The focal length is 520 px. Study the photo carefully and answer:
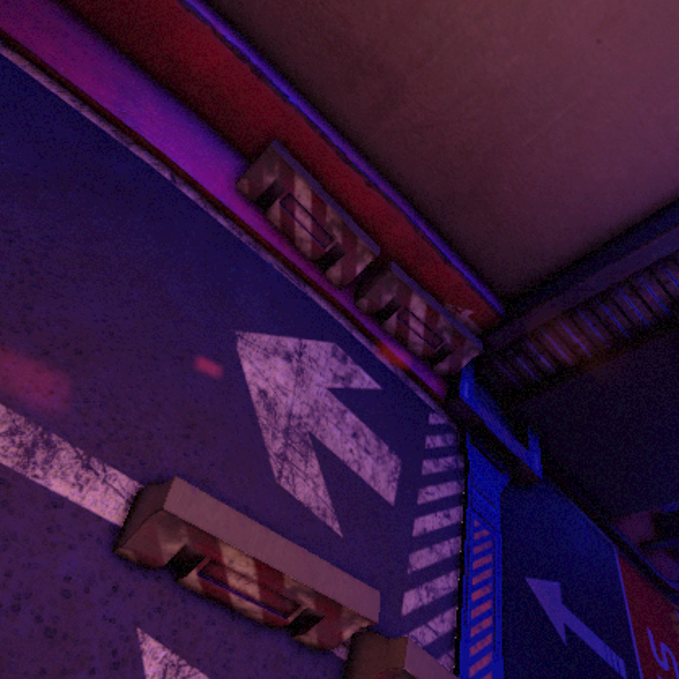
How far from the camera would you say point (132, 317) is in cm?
576

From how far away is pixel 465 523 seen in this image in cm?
833

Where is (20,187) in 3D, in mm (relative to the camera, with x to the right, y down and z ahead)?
(-3594, -1692, 5561)

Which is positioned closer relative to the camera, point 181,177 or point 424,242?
point 181,177

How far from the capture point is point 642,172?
9121 mm

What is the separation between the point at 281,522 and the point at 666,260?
25.3 feet

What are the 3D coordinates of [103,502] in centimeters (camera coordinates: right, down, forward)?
(-215, 148, 444)

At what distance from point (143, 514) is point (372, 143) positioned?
7491 millimetres

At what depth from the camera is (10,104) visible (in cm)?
609

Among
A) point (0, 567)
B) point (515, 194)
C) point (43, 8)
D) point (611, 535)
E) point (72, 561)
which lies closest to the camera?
point (0, 567)

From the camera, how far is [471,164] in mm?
9475

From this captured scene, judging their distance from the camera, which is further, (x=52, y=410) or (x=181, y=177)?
(x=181, y=177)

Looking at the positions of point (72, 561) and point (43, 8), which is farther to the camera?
point (43, 8)

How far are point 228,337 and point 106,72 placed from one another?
4497 mm

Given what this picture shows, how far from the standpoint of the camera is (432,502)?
8106 mm

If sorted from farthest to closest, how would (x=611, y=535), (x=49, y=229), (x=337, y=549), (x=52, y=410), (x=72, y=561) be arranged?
(x=611, y=535)
(x=337, y=549)
(x=49, y=229)
(x=52, y=410)
(x=72, y=561)

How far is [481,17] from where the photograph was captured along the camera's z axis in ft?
26.7

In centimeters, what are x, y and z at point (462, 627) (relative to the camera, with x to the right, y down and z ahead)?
(159, 386, 696)

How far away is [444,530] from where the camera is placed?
7947 mm

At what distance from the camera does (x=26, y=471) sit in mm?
4102

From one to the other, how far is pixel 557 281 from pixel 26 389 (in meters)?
8.93

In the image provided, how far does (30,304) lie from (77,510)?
2122mm

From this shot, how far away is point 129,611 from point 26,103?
6.09 meters
